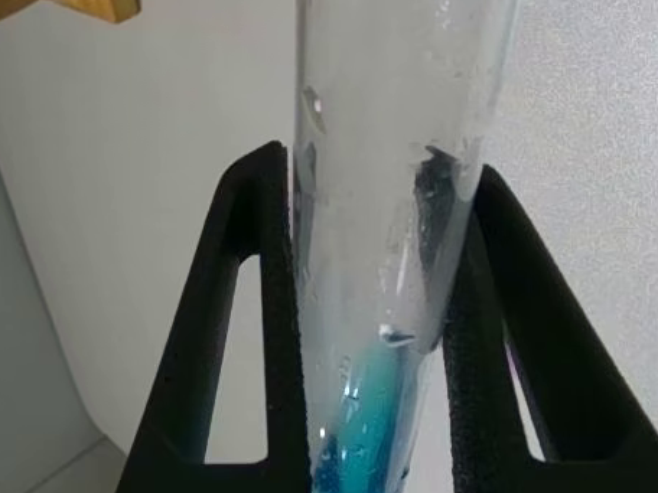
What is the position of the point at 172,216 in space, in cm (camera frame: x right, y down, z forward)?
(-7.5, -1.5, 44.2)

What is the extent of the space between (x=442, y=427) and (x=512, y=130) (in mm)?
137

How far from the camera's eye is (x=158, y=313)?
0.518m

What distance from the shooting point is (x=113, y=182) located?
0.473m

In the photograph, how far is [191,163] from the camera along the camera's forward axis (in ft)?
1.312

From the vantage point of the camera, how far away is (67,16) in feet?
1.370

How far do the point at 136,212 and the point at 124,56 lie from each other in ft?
0.322

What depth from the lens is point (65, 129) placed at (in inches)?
19.04

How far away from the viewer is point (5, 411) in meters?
0.683

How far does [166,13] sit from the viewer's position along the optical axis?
0.354 m

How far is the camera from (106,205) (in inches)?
19.50

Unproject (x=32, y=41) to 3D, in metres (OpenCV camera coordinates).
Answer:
(-0.150, -0.104, 0.460)

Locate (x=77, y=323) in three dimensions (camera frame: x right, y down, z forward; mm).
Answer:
(-175, 53, 641)

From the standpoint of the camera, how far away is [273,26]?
30.9 cm
